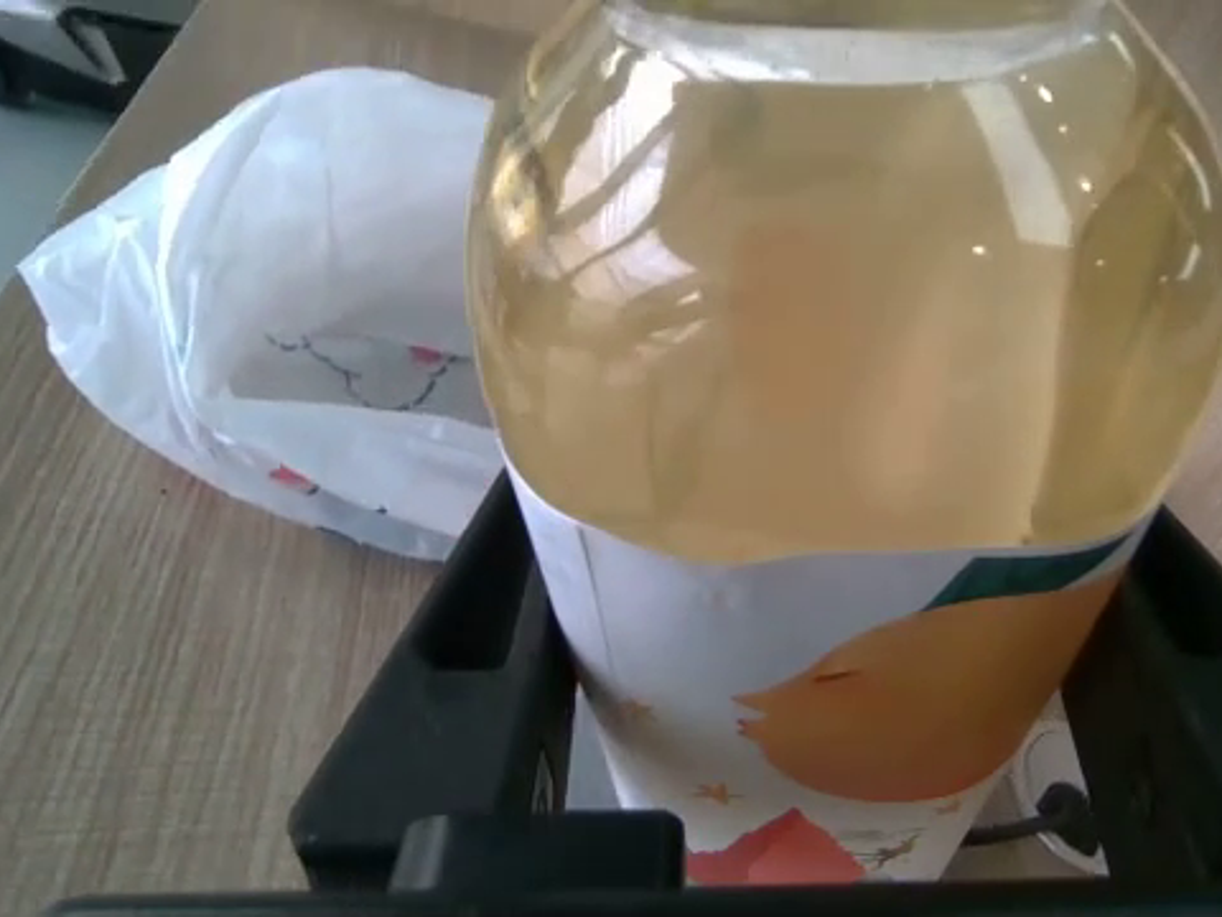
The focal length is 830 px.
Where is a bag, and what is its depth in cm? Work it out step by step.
Pixel: (250, 289)
Edges: (251, 101), (266, 508)
Size in pixels = √((266 − 251)² + (508 − 101)²) = 407 px
Real size ≈ 13.0 cm
Distance from the camera = focal length × real size / size in pixels = 830 × 13.0 / 407 = 26.5 cm
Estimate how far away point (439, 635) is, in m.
0.09
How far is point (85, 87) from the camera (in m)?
1.41
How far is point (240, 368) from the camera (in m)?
0.23
